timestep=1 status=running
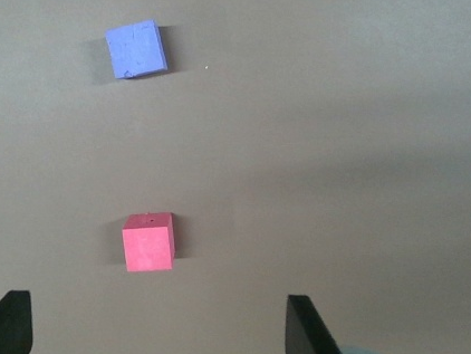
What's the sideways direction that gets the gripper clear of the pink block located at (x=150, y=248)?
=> Right
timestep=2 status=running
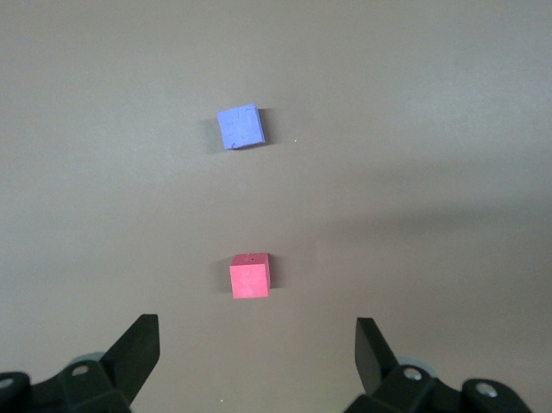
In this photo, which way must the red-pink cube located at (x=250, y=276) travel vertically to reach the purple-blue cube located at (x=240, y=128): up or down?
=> Up
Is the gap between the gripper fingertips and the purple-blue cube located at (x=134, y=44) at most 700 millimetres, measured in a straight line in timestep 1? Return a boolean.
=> True
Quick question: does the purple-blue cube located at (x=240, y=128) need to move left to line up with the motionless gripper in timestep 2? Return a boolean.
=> False
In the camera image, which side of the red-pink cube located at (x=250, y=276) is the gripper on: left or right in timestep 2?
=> Right
